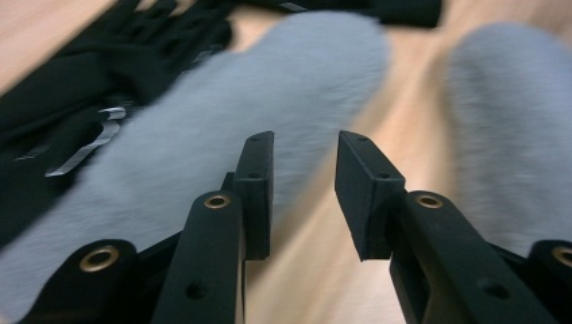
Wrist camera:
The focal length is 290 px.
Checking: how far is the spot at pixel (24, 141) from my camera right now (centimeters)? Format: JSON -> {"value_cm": 15.8}
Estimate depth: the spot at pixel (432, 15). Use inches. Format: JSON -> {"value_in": 7.8}
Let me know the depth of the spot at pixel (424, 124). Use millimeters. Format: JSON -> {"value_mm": 177}
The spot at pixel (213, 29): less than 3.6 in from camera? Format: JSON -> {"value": false}
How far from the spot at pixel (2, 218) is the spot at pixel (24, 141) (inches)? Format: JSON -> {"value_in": 1.6}
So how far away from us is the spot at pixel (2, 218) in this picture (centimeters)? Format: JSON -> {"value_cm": 14.3}
